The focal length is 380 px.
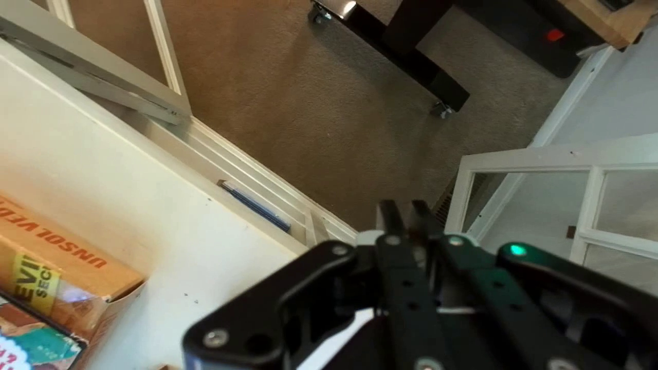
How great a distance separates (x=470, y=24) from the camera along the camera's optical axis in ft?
4.472

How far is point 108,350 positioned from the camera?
0.284 meters

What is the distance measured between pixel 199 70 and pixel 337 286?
1.345 metres

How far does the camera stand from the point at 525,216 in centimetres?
115.3

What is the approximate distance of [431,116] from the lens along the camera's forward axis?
4.485 feet

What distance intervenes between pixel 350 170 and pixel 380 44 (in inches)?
17.16

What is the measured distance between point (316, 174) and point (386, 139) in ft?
0.929

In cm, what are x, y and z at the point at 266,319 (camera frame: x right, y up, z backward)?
(-1.6, -3.2, -9.0)

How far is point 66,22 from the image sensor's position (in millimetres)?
596

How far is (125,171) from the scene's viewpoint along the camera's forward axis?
27.8 centimetres

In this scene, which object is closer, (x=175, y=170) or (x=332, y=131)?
(x=175, y=170)

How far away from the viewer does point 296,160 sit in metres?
1.348

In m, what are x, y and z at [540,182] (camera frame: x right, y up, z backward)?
(0.626, 0.011, -1.134)

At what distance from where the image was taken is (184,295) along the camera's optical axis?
28.6 centimetres

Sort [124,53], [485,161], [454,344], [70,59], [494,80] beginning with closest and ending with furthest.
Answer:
1. [454,344]
2. [70,59]
3. [485,161]
4. [124,53]
5. [494,80]

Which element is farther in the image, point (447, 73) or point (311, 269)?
point (447, 73)

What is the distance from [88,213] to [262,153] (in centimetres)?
107.3

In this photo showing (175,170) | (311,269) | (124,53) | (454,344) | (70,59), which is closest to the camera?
(454,344)

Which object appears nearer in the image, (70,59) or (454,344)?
(454,344)

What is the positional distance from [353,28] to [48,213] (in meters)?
1.139

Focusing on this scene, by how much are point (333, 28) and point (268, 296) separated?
1.365 m

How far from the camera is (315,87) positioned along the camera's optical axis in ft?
4.387

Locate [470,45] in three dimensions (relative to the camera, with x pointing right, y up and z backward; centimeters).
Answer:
(50.2, 50.9, -136.6)
